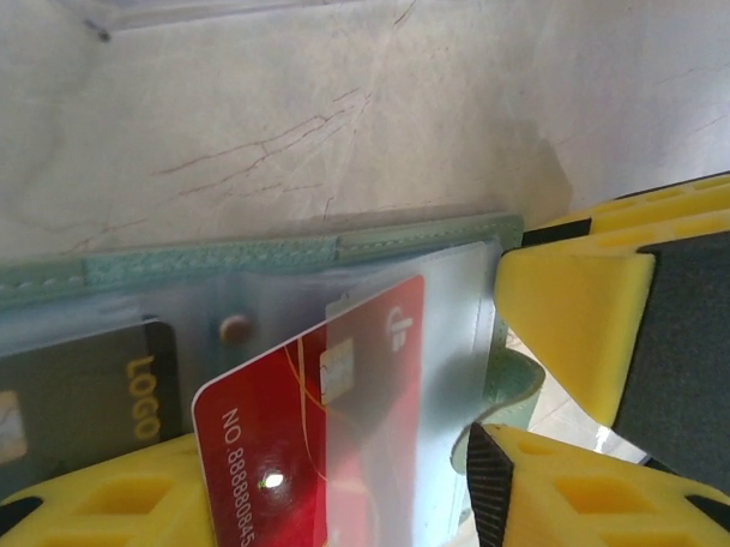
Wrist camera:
Operator: What's the as-the-crow-flies distance from the red credit card located at 342,437 to the holder located at 222,268? Give it in centimeters.
Robot: 4.3cm
Operator: Find the real distance, not the image one, between the dark card marked LOGO located at 90,402 and pixel 295,239. Give it in centimeters.
Robot: 4.5cm
Operator: Pixel 483,107 is how far from pixel 192,232? Give it in centimeters.
Robot: 7.1cm
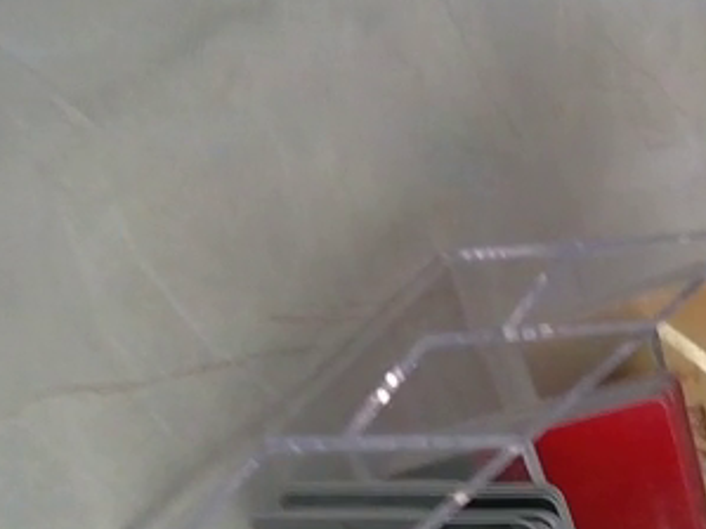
Operator: What's the as-the-crow-flies distance from pixel 270,449 to pixel 539,199? Give it in centimeters.
Robot: 9.6cm
Operator: Find the real distance, not the image one, between pixel 201,133 and pixel 506,218. Give it in centimeters.
Robot: 8.6cm
Operator: Pixel 291,230 is how far from pixel 310,157? Give it in centimeters.
Robot: 1.4cm
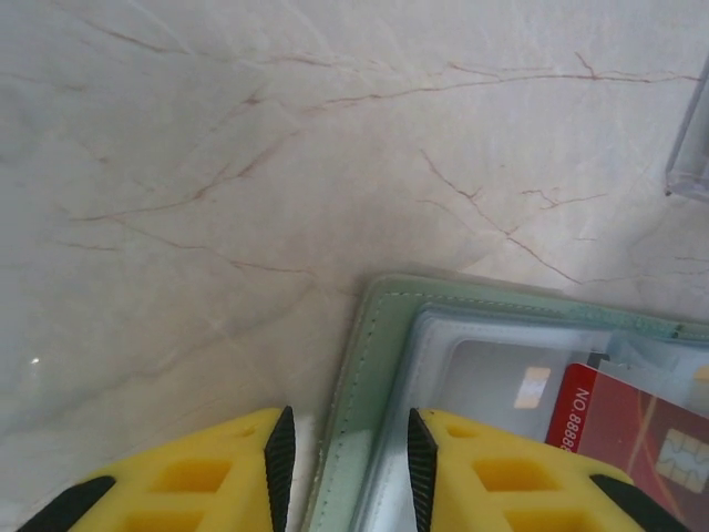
Operator: What's the as-the-crow-flies distance from pixel 419,149 to the table located at 223,166? Give it in centimeters.
Robot: 3.8cm
Operator: Find the real distance, not the image one, between pixel 259,341 and pixel 474,109. Give it in centimeters.
Robot: 6.5cm
Operator: Pixel 378,442 is how far from pixel 47,274? Give it in centimeters.
Robot: 7.7cm
